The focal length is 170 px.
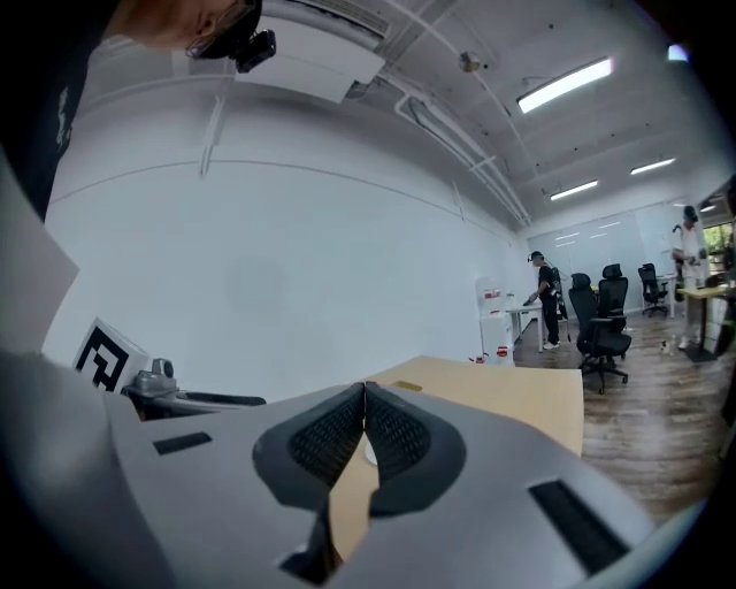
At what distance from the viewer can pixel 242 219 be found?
69.7 cm

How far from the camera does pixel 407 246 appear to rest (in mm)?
1267

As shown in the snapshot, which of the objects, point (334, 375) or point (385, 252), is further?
point (385, 252)

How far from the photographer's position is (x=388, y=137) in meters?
1.389

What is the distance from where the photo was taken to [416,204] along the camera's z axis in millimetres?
1421

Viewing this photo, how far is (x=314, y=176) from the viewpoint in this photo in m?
0.927

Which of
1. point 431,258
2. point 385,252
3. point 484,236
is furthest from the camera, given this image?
point 484,236

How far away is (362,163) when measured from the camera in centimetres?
115.1

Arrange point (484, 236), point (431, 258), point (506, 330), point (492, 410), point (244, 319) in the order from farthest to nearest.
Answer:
point (484, 236) > point (506, 330) > point (431, 258) > point (244, 319) > point (492, 410)

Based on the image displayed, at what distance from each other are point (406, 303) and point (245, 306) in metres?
0.955

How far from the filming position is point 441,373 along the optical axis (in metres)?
0.843

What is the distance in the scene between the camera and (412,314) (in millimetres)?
1201

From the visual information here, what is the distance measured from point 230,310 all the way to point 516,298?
4247mm

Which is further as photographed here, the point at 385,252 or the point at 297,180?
the point at 385,252

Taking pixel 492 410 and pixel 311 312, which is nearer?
pixel 492 410

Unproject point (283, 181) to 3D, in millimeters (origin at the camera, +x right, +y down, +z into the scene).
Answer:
(-480, -648, 823)

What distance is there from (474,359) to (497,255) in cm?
187.7

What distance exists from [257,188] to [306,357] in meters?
0.921

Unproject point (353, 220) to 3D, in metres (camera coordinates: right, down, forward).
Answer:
(-0.091, -0.473, 1.040)

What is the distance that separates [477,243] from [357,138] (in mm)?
1887

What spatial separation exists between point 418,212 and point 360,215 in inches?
24.73

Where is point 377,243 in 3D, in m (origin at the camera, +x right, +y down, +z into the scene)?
(0.064, -0.344, 1.117)

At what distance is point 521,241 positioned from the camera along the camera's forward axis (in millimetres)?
3637
